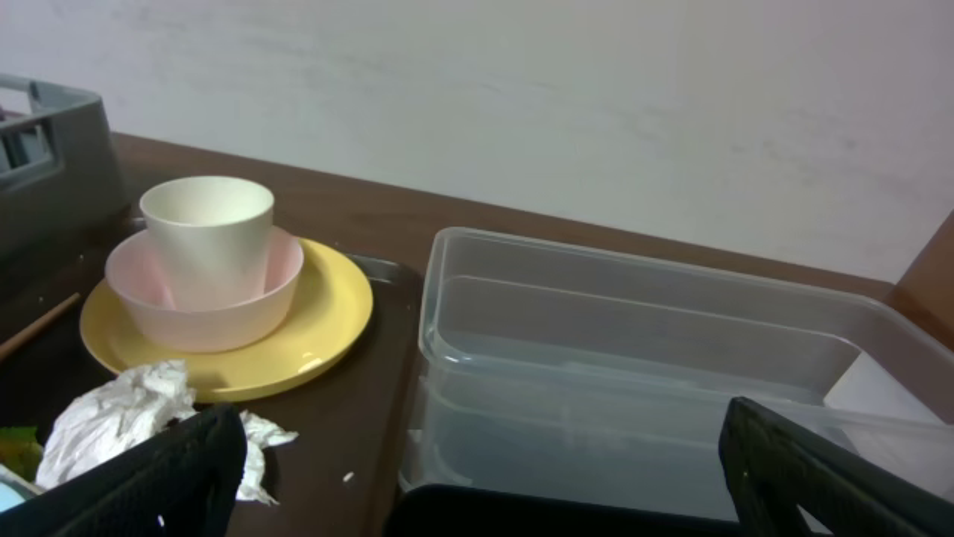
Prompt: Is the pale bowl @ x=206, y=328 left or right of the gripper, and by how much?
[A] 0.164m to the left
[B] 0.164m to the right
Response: [A]

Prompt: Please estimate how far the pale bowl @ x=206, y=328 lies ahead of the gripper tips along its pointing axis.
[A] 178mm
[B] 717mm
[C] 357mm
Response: [A]

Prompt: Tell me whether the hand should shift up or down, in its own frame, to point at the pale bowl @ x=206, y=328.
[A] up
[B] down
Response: [B]

